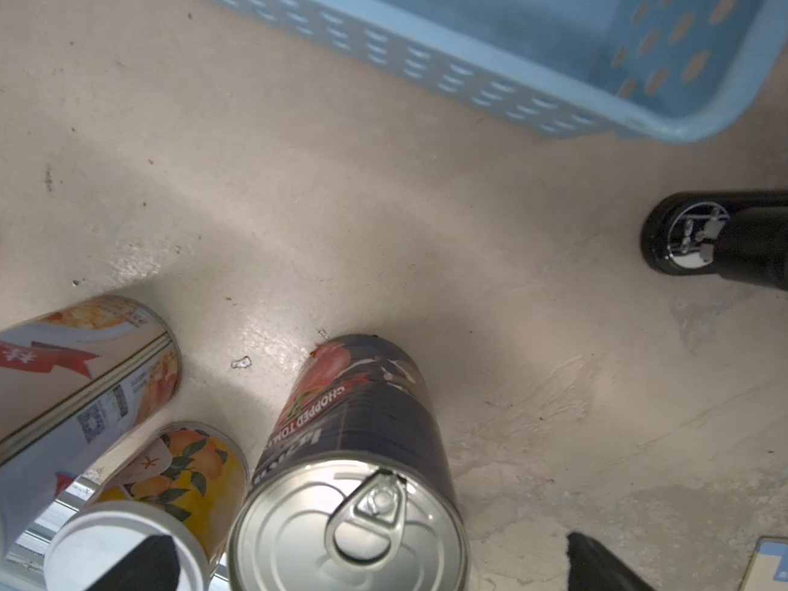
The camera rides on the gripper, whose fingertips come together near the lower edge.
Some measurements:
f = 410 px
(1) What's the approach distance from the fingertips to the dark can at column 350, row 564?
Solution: approx. 2.0 cm
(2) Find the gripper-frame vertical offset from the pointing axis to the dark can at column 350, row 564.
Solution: 2.7 cm down
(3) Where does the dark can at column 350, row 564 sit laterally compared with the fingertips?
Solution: 0.7 cm left
